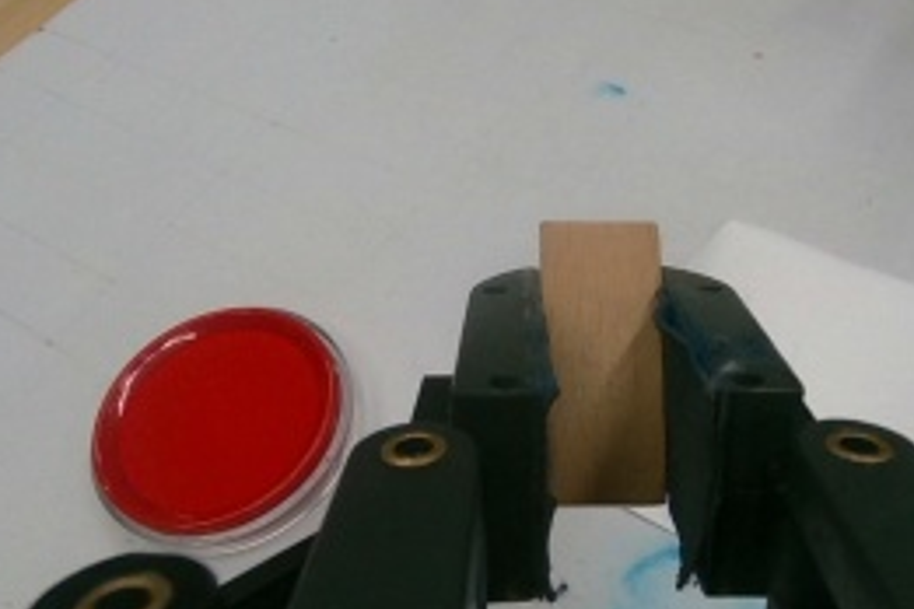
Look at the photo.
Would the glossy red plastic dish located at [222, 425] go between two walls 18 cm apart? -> yes
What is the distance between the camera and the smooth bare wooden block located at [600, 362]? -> Measured from the camera, the smooth bare wooden block located at [600, 362] is 10.3 cm away.
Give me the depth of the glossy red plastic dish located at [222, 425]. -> The glossy red plastic dish located at [222, 425] has a depth from the camera of 22.8 cm.
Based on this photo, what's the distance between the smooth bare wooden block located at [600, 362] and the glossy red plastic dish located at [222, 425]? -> The distance from the smooth bare wooden block located at [600, 362] to the glossy red plastic dish located at [222, 425] is 16.5 cm.
